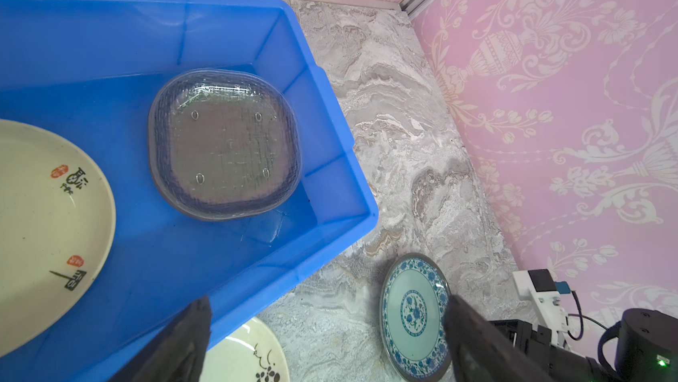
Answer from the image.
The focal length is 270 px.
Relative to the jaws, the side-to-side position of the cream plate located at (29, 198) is 0.221 metres to the left.
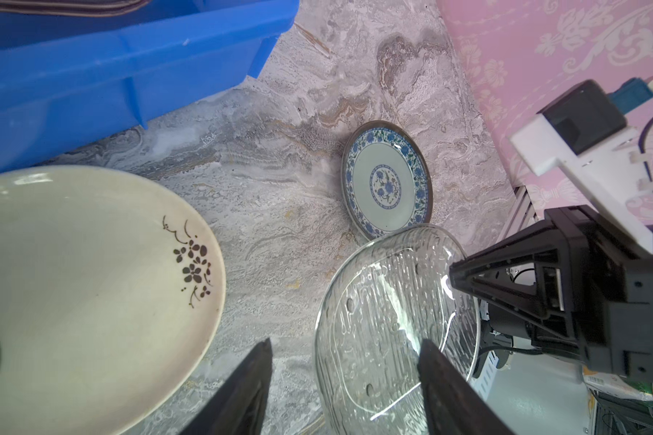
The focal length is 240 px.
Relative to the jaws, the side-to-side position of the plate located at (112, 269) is 0.156 metres to the left.
